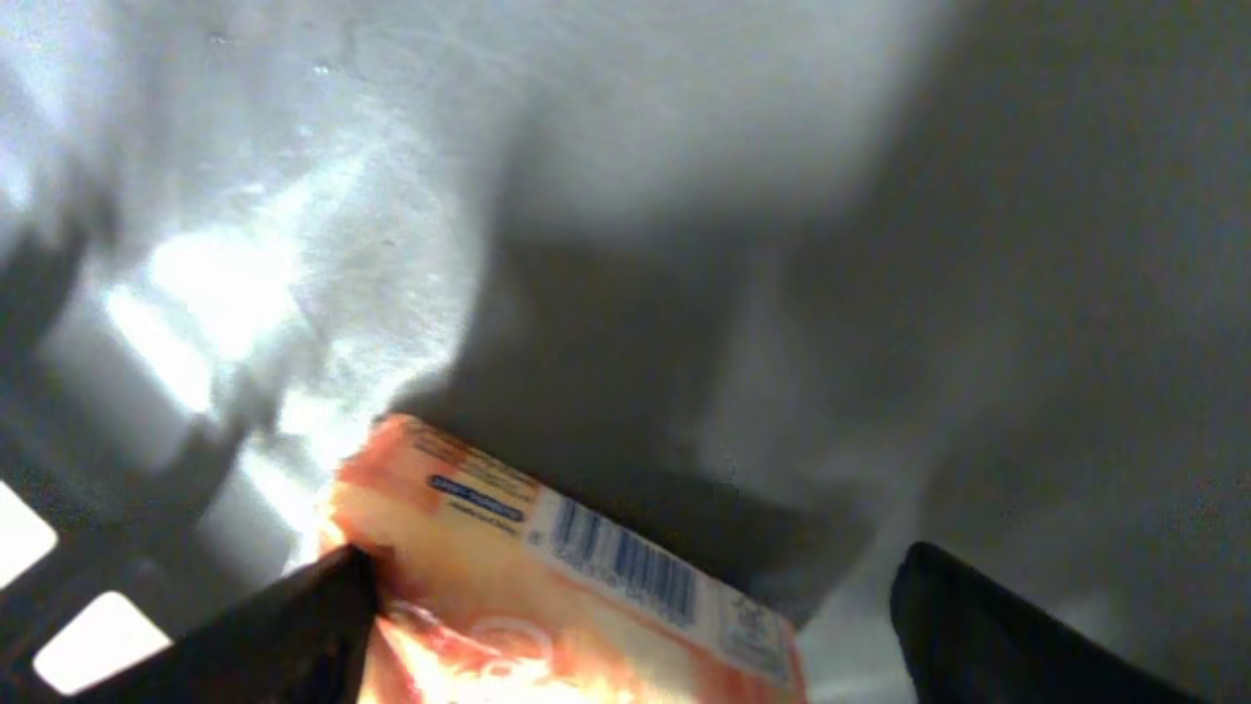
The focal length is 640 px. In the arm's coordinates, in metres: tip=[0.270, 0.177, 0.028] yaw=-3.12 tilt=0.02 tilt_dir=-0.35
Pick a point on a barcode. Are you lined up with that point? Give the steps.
Barcode: pixel (597, 546)
Spot straight below the gripper: (624, 577)
Offset right in the image ≈ -0.004 m
Offset up in the image ≈ 0.005 m
Image right, in the arm's axes = (cos(yaw), sin(yaw)) = (cos(-3.12), sin(-3.12)) = (-1.000, -0.022)
Image up, in the arm's axes = (-sin(yaw), cos(yaw)) = (0.022, -1.000)
Move = offset right × image right + offset up × image up = -0.004 × (-1.000, -0.022) + 0.005 × (0.022, -1.000) = (0.004, -0.005) m
Target = tip + move = (0.270, 0.177) + (0.004, -0.005) = (0.274, 0.172) m
Distance to move = √(0.004² + (-0.005)²) = 0.006 m
Lined up (within 0.02 m)? 0.006 < 0.02, so yes
